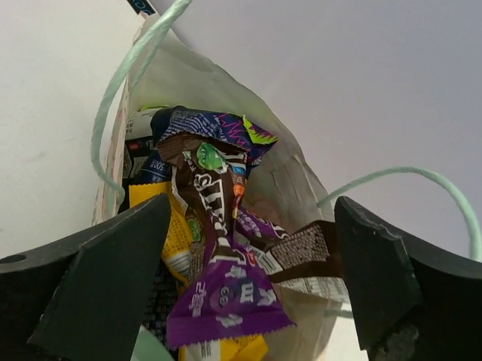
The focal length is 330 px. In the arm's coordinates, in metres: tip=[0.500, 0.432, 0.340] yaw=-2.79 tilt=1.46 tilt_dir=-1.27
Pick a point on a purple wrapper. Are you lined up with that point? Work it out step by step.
Purple wrapper: pixel (230, 302)
Spot straight below the gripper: (225, 228)
Gap right in the picture ≈ 0.003 m
Gap up in the picture ≈ -0.037 m
Picture right, in the arm's axes = (cos(yaw), sin(yaw)) = (cos(-2.79), sin(-2.79)) = (-0.939, -0.344)
Picture up, in the arm's axes = (-sin(yaw), cos(yaw)) = (0.344, -0.939)
Move = gap right × picture right + gap up × picture up = 0.003 × (-0.939, -0.344) + (-0.037) × (0.344, -0.939) = (-0.016, 0.034) m
New position = tip + move = (0.500, 0.432) + (-0.016, 0.034) = (0.484, 0.466) m
Distance to move = √((-0.016)² + 0.034²) = 0.038 m
Lined up (within 0.02 m)? 0.038 ≥ 0.02, so no
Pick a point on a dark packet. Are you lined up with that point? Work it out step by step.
Dark packet: pixel (301, 262)
Spot straight below the gripper: (225, 228)
Gap right in the picture ≈ 0.048 m
Gap up in the picture ≈ -0.010 m
Picture right, in the arm's axes = (cos(yaw), sin(yaw)) = (cos(-2.79), sin(-2.79)) = (-0.939, -0.344)
Picture up, in the arm's axes = (-sin(yaw), cos(yaw)) = (0.344, -0.939)
Move = gap right × picture right + gap up × picture up = 0.048 × (-0.939, -0.344) + (-0.010) × (0.344, -0.939) = (-0.049, -0.007) m
New position = tip + move = (0.500, 0.432) + (-0.049, -0.007) = (0.451, 0.425) m
Distance to move = √((-0.049)² + (-0.007)²) = 0.049 m
Lined up (within 0.02 m)? 0.049 ≥ 0.02, so no
